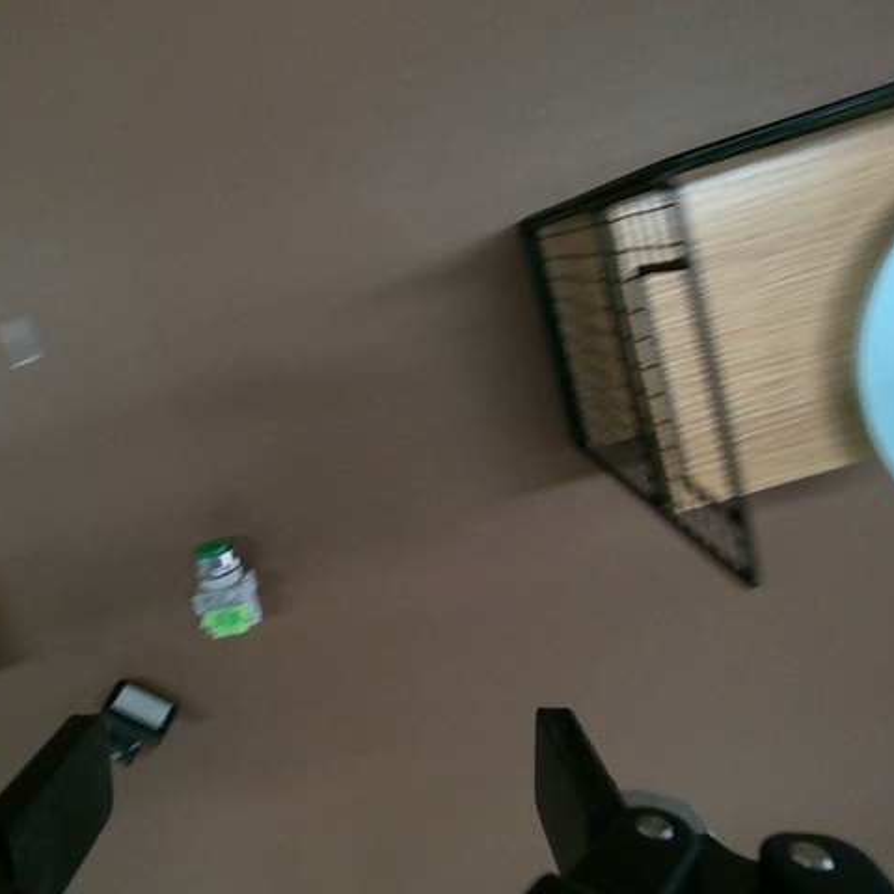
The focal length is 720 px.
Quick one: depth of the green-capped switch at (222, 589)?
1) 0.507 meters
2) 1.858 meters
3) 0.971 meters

1)

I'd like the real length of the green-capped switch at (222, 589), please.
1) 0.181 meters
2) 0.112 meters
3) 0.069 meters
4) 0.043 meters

3)

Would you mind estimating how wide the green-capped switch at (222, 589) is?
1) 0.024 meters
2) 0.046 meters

2)

